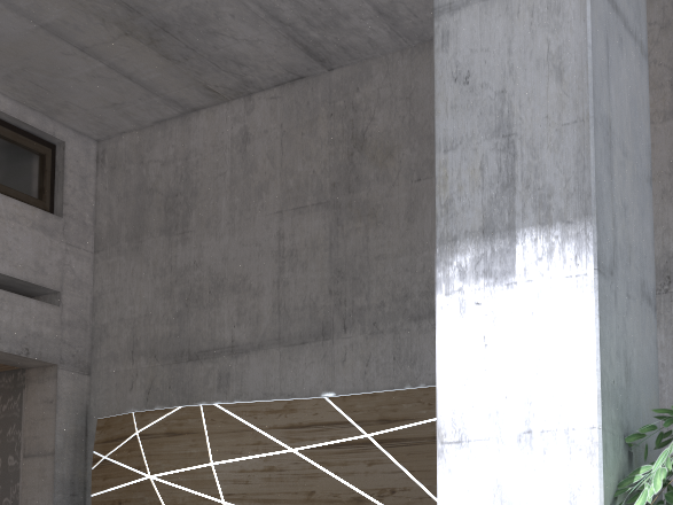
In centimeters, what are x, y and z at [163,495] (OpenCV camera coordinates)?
(-119, 164, 677)

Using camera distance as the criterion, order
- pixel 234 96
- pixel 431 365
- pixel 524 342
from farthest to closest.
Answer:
1. pixel 234 96
2. pixel 431 365
3. pixel 524 342

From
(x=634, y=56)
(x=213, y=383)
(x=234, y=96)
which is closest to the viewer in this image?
(x=634, y=56)

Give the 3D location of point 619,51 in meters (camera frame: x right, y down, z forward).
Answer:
(0.71, -0.49, 2.64)

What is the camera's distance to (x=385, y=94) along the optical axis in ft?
23.1

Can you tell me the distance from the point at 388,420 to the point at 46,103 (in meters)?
3.60

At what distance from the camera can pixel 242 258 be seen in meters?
7.36

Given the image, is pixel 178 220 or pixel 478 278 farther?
pixel 178 220

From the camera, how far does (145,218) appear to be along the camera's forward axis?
800 cm

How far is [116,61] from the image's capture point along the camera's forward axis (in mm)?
7307

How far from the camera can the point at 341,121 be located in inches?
284

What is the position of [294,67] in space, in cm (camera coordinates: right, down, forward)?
(-28, -123, 733)

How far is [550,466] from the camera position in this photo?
2183mm

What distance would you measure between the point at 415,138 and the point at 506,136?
437cm

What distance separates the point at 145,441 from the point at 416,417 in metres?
2.03

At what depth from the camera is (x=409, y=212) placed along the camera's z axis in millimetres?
6693

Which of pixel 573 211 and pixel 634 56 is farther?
pixel 634 56

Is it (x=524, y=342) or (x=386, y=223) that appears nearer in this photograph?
(x=524, y=342)

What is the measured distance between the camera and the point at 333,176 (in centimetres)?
712

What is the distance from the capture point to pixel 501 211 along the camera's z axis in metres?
2.43

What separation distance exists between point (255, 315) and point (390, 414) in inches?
54.0

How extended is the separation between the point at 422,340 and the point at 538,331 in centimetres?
410

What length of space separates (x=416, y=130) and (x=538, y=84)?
4381 mm
